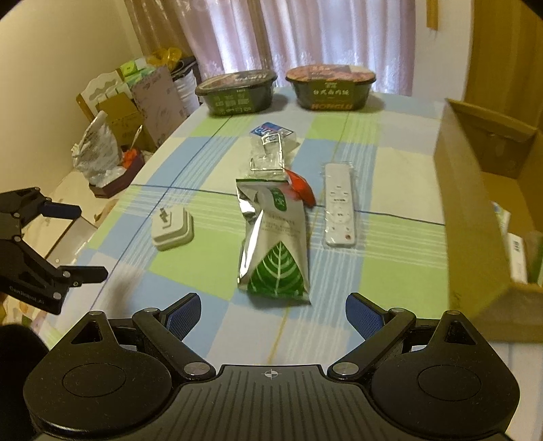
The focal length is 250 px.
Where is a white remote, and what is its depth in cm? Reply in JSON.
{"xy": [338, 203], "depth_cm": 34.5}
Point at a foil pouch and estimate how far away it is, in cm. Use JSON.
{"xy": [274, 247], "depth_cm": 28.6}
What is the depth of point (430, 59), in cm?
71.3
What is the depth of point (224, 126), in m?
0.564
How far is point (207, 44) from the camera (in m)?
1.259
